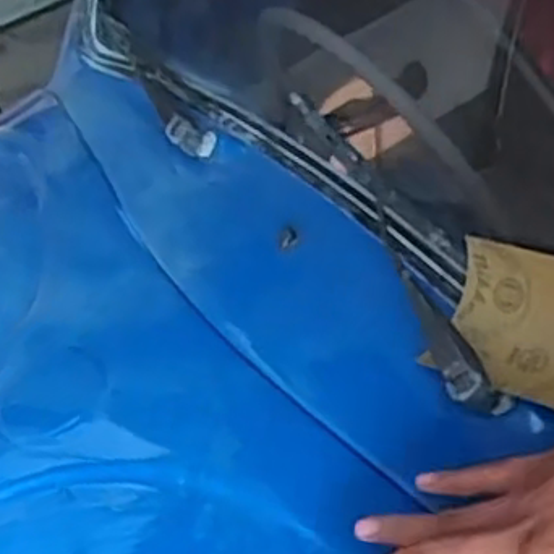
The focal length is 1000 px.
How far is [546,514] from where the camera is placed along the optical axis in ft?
1.636

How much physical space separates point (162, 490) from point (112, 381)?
0.112m

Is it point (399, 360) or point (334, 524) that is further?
point (399, 360)

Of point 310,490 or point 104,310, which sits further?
point 104,310

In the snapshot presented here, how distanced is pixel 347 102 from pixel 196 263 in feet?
2.381

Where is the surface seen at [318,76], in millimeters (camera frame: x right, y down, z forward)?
(57, -280, 1461)

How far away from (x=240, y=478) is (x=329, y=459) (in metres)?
0.062

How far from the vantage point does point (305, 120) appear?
0.849 metres

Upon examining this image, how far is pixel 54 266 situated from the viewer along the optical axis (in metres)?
0.868

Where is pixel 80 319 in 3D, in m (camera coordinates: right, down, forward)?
(-0.160, 0.035, 0.811)

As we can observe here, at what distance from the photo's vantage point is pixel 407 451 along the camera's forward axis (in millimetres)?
672

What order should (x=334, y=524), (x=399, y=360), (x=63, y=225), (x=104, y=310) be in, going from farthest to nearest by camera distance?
1. (x=63, y=225)
2. (x=104, y=310)
3. (x=399, y=360)
4. (x=334, y=524)

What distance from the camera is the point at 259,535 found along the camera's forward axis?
2.121 ft

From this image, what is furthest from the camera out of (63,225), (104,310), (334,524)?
(63,225)

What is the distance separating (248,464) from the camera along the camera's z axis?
2.232 ft

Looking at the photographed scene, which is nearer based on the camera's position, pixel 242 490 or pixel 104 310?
pixel 242 490

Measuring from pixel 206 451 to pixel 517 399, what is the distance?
214 millimetres

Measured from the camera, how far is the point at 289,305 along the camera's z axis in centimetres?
76.6

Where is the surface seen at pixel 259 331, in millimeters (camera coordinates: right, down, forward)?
(-13, 41, 757)

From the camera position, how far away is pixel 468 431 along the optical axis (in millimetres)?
669

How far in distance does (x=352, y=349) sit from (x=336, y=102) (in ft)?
2.721

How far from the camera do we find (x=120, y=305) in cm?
81.2

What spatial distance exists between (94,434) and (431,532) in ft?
0.920
